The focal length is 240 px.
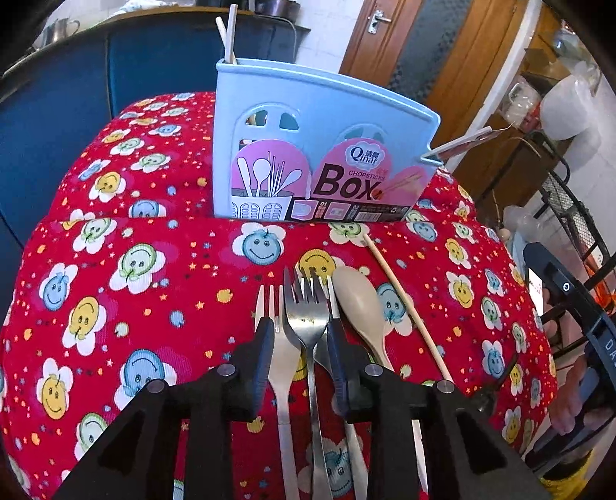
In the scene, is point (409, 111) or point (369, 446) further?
point (409, 111)

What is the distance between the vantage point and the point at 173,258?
0.455 feet

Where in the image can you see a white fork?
(275, 346)

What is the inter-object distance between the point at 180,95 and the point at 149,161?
0.229 meters

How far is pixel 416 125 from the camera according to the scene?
0.428ft

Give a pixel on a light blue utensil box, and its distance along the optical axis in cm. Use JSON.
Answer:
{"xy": [323, 153], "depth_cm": 14.0}

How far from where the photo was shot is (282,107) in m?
0.111

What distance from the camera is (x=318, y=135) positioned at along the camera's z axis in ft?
0.424

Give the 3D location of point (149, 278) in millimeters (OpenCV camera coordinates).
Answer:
(-95, 9, 126)

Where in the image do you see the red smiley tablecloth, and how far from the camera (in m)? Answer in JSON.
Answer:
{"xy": [127, 269], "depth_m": 0.125}

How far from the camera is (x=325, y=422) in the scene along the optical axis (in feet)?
0.344

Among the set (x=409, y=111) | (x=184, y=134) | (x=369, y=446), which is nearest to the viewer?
(x=369, y=446)

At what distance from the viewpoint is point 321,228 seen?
7.27 inches

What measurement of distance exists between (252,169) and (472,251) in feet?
0.810

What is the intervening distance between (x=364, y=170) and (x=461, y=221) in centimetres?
19.7

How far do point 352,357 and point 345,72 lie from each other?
1.558 meters

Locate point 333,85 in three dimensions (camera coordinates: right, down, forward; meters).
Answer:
(0.017, -0.098, 0.103)

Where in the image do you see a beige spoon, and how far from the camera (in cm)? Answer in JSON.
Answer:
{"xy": [362, 307], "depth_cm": 14.1}

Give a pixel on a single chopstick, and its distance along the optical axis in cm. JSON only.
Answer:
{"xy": [409, 302], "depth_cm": 15.6}

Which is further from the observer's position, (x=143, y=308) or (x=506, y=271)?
(x=506, y=271)

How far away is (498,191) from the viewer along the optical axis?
0.657 m

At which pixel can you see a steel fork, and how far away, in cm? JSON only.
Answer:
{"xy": [308, 315], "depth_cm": 12.7}

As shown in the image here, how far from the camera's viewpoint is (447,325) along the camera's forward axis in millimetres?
157
